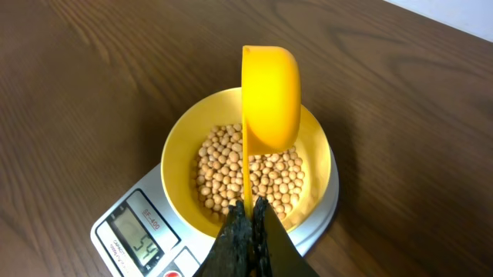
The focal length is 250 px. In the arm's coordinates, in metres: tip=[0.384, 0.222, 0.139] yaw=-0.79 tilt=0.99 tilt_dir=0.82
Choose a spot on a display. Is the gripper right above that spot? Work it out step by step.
Display: at (142, 245)
Where the gripper would land: (253, 264)
Error right in the image ≈ -0.095 m
Error up in the image ≈ 0.012 m
Image right, in the arm's axes = (cos(yaw), sin(yaw)) = (cos(-0.79), sin(-0.79)) = (0.704, -0.710)
Image up, in the arm's axes = (-sin(yaw), cos(yaw)) = (0.710, 0.704)
Move = error right * image right + error up * image up = -0.095 * (0.704, -0.710) + 0.012 * (0.710, 0.704) = (-0.058, 0.076) m
Goal = tip + move = (0.384, 0.222) + (-0.058, 0.076) = (0.326, 0.298) m
Distance to move = sqrt((-0.058)^2 + 0.076^2) = 0.096 m
Lined up (within 0.02 m)? 0.096 >= 0.02, so no
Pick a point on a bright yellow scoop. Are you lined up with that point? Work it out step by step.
Bright yellow scoop: at (271, 92)
Where the gripper would land: (253, 264)
Error right in the image ≈ 0.013 m
Error up in the image ≈ 0.057 m
Image right, in the arm's axes = (cos(yaw), sin(yaw)) = (cos(-0.79), sin(-0.79)) = (0.704, -0.710)
Image up, in the arm's axes = (-sin(yaw), cos(yaw)) = (0.710, 0.704)
Move = error right * image right + error up * image up = 0.013 * (0.704, -0.710) + 0.057 * (0.710, 0.704) = (0.050, 0.031) m
Goal = tip + move = (0.384, 0.222) + (0.050, 0.031) = (0.434, 0.253) m
Distance to move = sqrt(0.050^2 + 0.031^2) = 0.059 m
Lined up (within 0.02 m)? 0.059 >= 0.02, so no
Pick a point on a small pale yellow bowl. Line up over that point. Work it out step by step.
Small pale yellow bowl: at (216, 111)
Where the gripper would land: (253, 264)
Error right in the image ≈ -0.027 m
Error up in the image ≈ 0.109 m
Image right, in the arm's axes = (cos(yaw), sin(yaw)) = (cos(-0.79), sin(-0.79)) = (0.704, -0.710)
Image up, in the arm's axes = (-sin(yaw), cos(yaw)) = (0.710, 0.704)
Move = error right * image right + error up * image up = -0.027 * (0.704, -0.710) + 0.109 * (0.710, 0.704) = (0.058, 0.096) m
Goal = tip + move = (0.384, 0.222) + (0.058, 0.096) = (0.442, 0.318) m
Distance to move = sqrt(0.058^2 + 0.096^2) = 0.112 m
Already lined up (within 0.02 m)? 0.112 >= 0.02, so no
